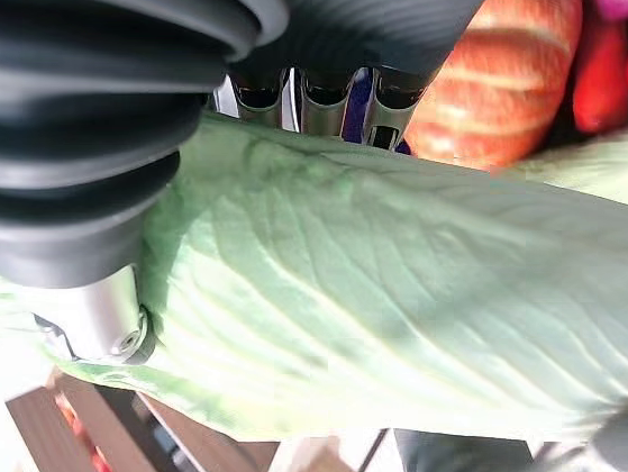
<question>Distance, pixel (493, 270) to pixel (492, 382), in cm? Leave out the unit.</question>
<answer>2.9</answer>
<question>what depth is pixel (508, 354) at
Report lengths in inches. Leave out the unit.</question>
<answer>3.5</answer>
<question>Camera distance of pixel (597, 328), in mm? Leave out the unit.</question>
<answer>89</answer>
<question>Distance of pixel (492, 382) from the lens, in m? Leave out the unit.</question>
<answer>0.092</answer>
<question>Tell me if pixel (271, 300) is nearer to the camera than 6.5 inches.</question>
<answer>yes</answer>
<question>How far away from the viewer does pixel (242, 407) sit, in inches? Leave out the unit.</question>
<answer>3.9</answer>
